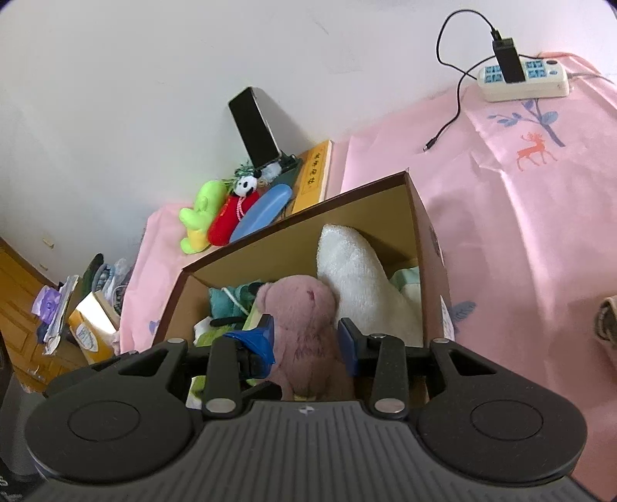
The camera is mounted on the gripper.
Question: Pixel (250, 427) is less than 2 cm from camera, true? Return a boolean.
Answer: false

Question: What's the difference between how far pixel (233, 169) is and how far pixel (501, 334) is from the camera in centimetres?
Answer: 46.5 cm

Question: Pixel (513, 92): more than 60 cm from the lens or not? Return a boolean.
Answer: false

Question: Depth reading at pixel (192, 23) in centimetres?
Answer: 38.7 cm

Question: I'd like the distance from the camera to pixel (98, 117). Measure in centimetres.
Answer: 55.6 cm

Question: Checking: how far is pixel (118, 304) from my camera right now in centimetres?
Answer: 73.7 cm

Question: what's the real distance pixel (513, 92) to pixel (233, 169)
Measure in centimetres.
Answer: 60.5 cm

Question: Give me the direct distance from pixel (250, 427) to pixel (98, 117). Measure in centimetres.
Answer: 84.7 cm

